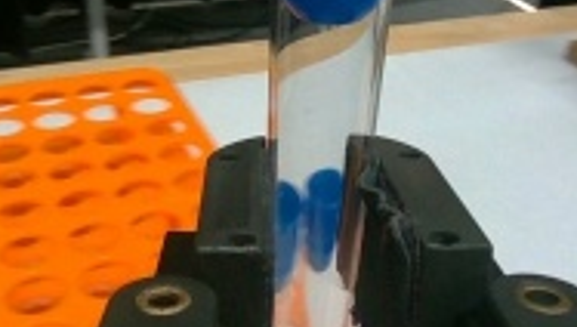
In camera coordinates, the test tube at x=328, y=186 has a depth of 80 millimetres.
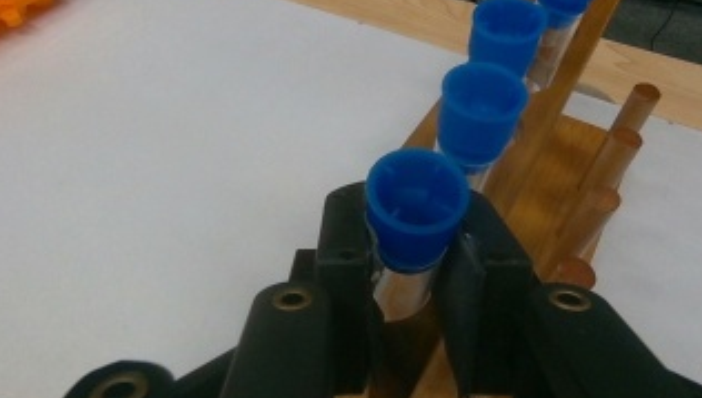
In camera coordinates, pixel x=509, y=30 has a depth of 92 millimetres.
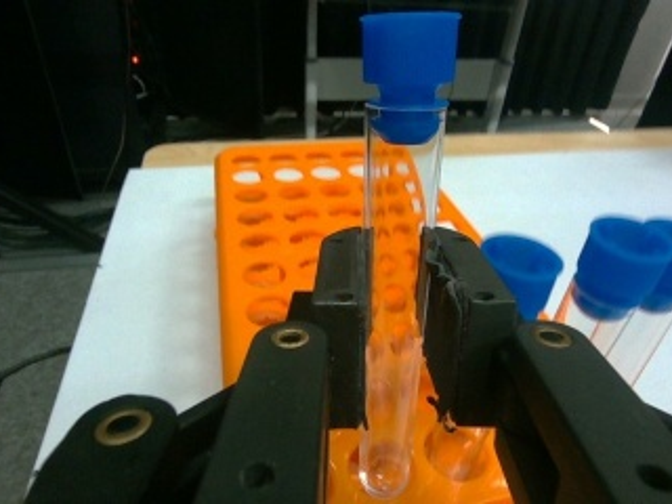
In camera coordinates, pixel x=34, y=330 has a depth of 1047 millimetres.
